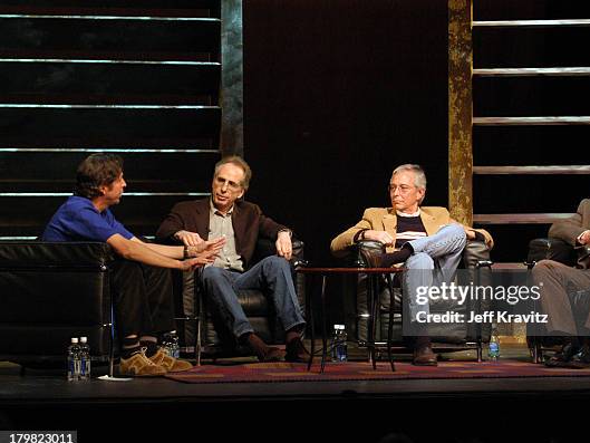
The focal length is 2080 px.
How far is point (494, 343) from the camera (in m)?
11.422
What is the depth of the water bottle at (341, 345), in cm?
1112.9
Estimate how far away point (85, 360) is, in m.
9.345
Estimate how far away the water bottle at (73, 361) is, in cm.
933.1
